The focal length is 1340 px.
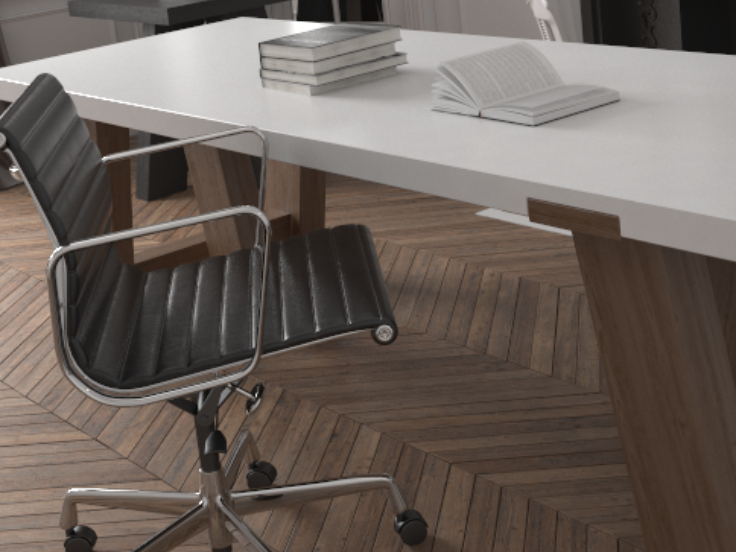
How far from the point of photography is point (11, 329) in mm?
3873

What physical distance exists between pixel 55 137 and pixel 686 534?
1178 millimetres

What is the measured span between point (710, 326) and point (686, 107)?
497mm

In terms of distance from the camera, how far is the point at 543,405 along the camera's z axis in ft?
10.0

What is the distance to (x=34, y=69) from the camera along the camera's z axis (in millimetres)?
3576

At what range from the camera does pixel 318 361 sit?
342cm

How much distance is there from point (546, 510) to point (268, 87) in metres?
1.07

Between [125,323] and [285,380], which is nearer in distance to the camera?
[125,323]

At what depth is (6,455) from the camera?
3094 millimetres

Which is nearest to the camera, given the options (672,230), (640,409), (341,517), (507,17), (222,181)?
(672,230)

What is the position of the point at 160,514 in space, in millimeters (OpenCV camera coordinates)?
(-417, 473, 2767)

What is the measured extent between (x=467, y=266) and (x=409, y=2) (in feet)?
4.98

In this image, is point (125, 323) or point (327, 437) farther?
point (327, 437)

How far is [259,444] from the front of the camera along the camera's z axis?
3.02 m

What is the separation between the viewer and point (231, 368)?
213cm

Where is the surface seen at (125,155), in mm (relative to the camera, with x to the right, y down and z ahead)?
(-458, -225, 2519)

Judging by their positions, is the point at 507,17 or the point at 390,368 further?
the point at 507,17

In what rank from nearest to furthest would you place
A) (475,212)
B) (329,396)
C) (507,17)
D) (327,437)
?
(327,437) → (329,396) → (475,212) → (507,17)

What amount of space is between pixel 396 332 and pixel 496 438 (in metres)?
0.89

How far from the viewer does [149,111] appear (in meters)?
2.90

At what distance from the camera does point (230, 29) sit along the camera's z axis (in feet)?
12.8

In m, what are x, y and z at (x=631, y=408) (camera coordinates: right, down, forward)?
(0.41, 0.20, 2.14)

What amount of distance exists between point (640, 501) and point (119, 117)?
4.84 ft
